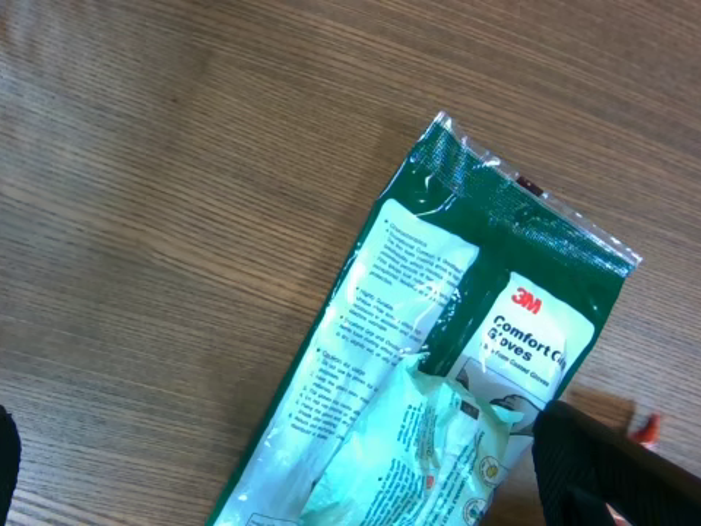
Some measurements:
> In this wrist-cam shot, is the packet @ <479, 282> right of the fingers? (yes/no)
Yes.
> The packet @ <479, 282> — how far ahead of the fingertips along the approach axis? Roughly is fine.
0.13 m.
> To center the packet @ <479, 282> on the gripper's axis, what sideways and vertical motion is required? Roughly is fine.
0.09 m right, then 0.04 m down.
